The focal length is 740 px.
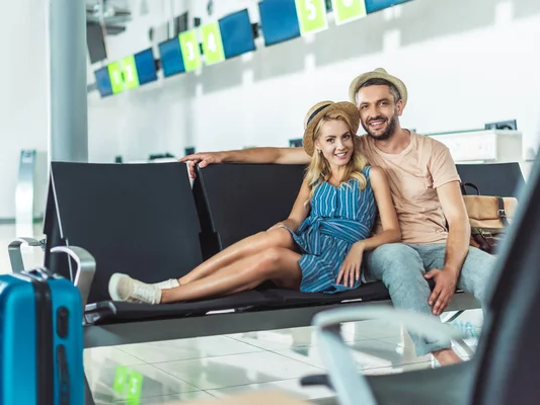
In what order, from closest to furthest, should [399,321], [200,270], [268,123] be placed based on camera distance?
[399,321] → [200,270] → [268,123]

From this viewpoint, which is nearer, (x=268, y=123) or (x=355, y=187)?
(x=355, y=187)

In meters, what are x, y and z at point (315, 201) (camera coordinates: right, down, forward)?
(0.20, 0.00, 3.23)

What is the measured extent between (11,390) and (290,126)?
7152mm

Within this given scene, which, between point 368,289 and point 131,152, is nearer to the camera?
point 368,289

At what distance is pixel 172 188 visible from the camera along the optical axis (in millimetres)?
3250

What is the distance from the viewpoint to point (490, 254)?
10.4ft

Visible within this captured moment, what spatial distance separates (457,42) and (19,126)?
6152 mm

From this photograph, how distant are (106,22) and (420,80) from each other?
25.5 feet

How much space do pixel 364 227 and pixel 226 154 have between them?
73cm

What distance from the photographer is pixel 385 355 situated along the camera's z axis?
367 centimetres

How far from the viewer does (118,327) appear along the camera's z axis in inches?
96.7

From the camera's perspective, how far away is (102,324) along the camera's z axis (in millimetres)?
2454

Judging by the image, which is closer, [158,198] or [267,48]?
[158,198]

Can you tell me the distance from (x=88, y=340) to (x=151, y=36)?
10843mm

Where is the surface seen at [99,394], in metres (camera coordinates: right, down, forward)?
(-0.70, 0.79, 3.03)

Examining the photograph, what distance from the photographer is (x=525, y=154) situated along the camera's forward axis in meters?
5.58

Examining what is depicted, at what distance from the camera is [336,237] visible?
3140 millimetres

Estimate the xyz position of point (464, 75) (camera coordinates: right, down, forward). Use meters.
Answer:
(1.66, -1.09, 6.29)

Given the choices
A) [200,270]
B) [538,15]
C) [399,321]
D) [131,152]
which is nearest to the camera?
[399,321]

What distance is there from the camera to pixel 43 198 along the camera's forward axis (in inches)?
398

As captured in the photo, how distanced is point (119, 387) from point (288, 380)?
73cm

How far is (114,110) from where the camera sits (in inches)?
555
